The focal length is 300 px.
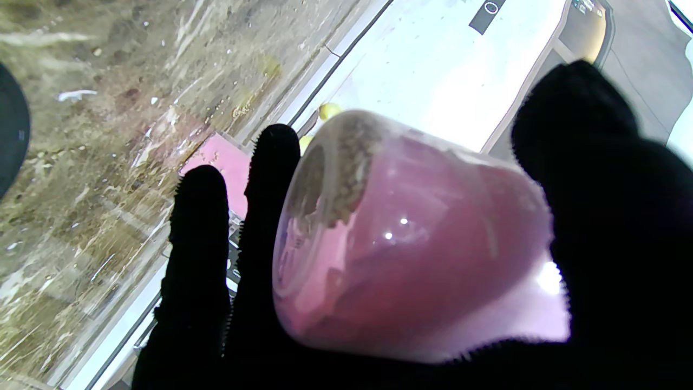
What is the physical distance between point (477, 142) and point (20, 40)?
1.984ft

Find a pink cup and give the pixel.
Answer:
(411, 244)

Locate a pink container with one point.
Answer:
(221, 168)

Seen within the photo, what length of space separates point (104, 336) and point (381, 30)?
68.5 centimetres

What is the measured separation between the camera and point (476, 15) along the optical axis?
23.40 inches

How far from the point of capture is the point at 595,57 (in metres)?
0.642

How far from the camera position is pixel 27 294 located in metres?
0.167

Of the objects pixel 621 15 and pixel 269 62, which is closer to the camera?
pixel 269 62

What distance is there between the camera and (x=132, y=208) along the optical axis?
0.726ft

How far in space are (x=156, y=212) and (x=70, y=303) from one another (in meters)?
0.093

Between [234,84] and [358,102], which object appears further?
[358,102]

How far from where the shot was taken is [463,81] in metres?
0.573

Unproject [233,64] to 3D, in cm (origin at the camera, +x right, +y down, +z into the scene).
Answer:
(-7.5, -9.4, 21.4)

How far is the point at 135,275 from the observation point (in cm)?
35.7

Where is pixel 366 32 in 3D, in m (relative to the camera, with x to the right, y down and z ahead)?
(0.057, -0.307, 0.562)

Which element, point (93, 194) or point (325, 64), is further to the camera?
point (325, 64)

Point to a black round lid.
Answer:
(10, 130)

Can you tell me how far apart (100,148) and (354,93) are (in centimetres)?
46.0

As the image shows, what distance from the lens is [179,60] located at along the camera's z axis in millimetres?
154

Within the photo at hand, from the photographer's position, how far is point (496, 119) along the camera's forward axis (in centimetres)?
57.6
